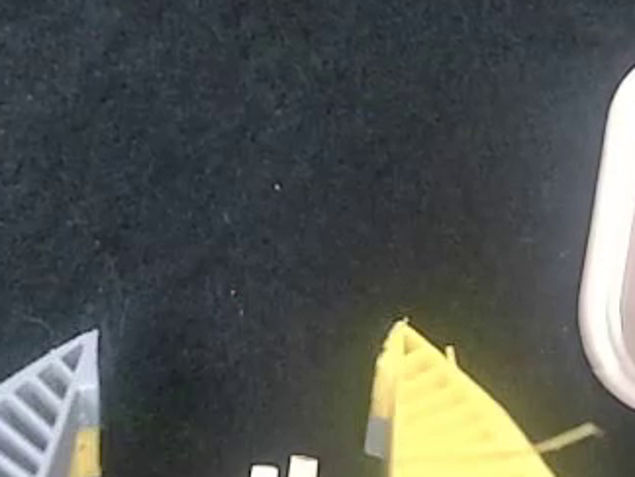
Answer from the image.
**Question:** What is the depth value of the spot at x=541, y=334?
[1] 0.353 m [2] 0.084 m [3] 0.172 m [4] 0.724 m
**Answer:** 3

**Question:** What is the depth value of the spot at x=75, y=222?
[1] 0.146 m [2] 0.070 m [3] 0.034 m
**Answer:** 1

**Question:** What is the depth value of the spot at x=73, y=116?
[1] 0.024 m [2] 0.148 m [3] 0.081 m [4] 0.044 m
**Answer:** 2

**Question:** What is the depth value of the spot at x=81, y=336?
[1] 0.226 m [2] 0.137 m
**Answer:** 2

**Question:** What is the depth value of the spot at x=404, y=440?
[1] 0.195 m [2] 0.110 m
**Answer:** 2

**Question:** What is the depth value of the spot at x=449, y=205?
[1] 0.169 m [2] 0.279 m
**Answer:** 1

